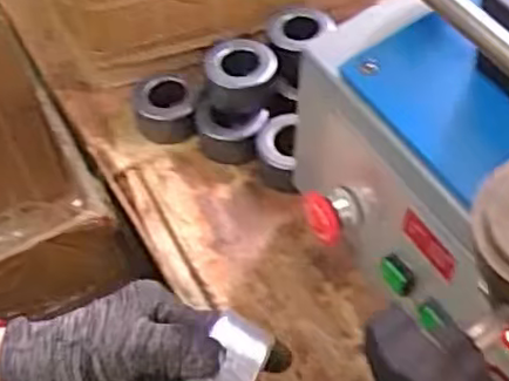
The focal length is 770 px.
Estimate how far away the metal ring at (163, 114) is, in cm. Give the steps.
Edges: (164, 75), (164, 144)
Real span ≈ 6.2 cm
Span in the image = 144 − 75 = 69 px
Distance from the camera = focal length × real span / span in the image = 770 × 6.2 / 69 = 69.2 cm
